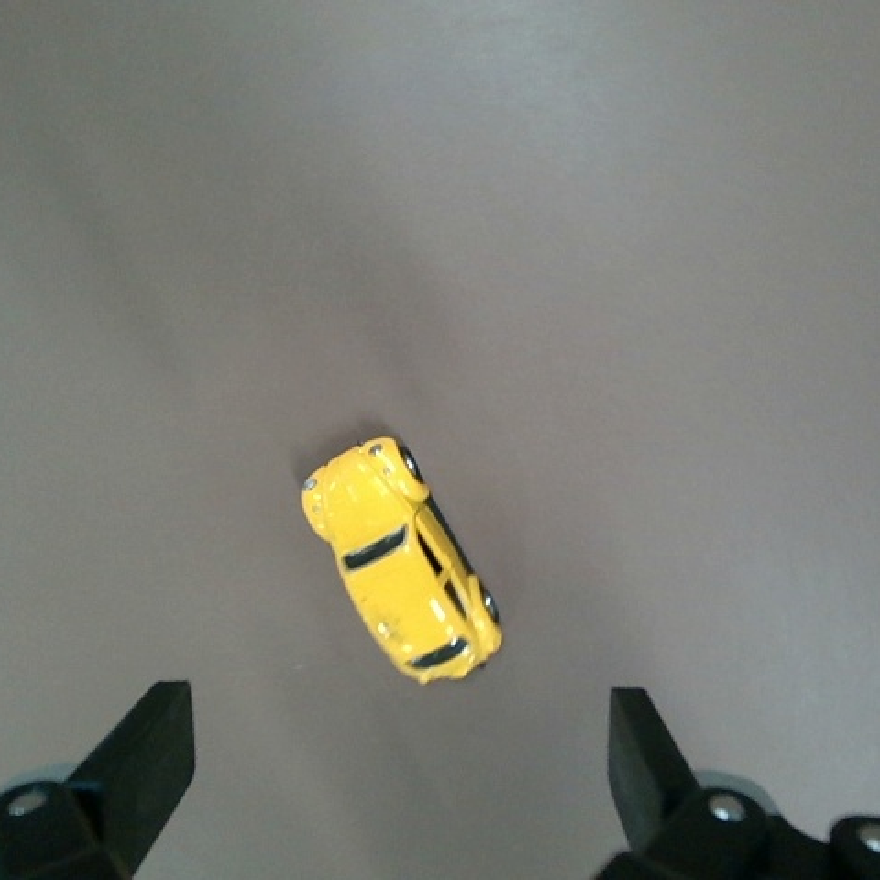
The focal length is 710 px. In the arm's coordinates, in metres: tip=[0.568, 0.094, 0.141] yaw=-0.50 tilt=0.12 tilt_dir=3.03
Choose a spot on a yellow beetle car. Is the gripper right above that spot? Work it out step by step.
Yellow beetle car: at (415, 587)
Where the gripper would land: (459, 533)
Offset right in the picture ≈ -0.014 m
Offset up in the picture ≈ -0.013 m
Picture right, in the arm's axes = (cos(yaw), sin(yaw)) = (cos(-0.50), sin(-0.50)) = (0.878, -0.479)
Picture up, in the arm's axes = (-sin(yaw), cos(yaw)) = (0.479, 0.878)
Move = offset right × picture right + offset up × picture up = -0.014 × (0.878, -0.479) + (-0.013) × (0.479, 0.878) = (-0.019, -0.005) m
Target = tip + move = (0.568, 0.094) + (-0.019, -0.005) = (0.549, 0.089) m
Distance to move = √((-0.019)² + (-0.005)²) = 0.01965 m
Lined up (within 0.02 m)? 0.01965 < 0.02, so yes
